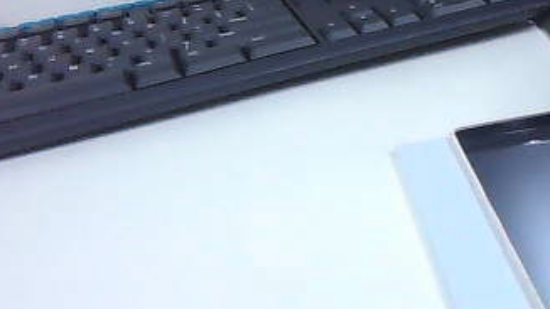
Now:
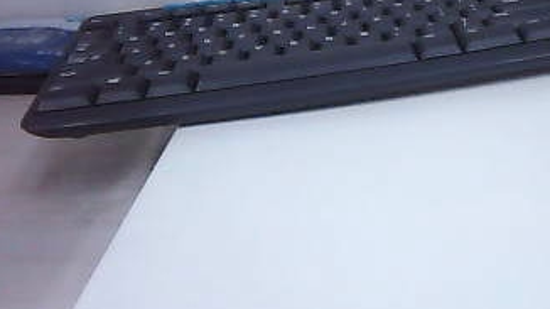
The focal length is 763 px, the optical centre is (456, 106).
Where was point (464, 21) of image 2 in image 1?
[187, 44]
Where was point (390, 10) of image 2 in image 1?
[107, 40]
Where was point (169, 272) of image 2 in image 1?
out of view
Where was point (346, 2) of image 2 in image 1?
[58, 35]
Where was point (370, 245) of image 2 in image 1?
[70, 293]
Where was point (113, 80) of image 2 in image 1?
out of view
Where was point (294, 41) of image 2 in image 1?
out of view
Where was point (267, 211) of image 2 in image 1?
out of view
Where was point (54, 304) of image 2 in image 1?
out of view
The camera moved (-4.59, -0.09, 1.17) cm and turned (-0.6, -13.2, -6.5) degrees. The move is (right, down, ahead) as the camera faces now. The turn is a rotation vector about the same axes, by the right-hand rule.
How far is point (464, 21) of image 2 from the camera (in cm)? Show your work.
Match in image 1: (187, 44)
Lens distortion: small
Corrected for the turn = (187, 44) rotated by (0.6, 13.2, 6.5) degrees = (381, 20)
Shift in x = 381 - 464 = -83 px
Pixels from centre = 381 - 456 = -75 px
Depth = (focal length × move right - pixels from centre × move ahead) / shift = (763 × (-4.59) - (-75) × 1.17) / (-83) = (-3502.17 - (-87.75)) / (-83) = -3414.42 / (-83) = 41.1 cm
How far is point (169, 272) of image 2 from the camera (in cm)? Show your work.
Match in image 1: out of view, so can't triangulate
Depth by eye ≈ 28.6 cm
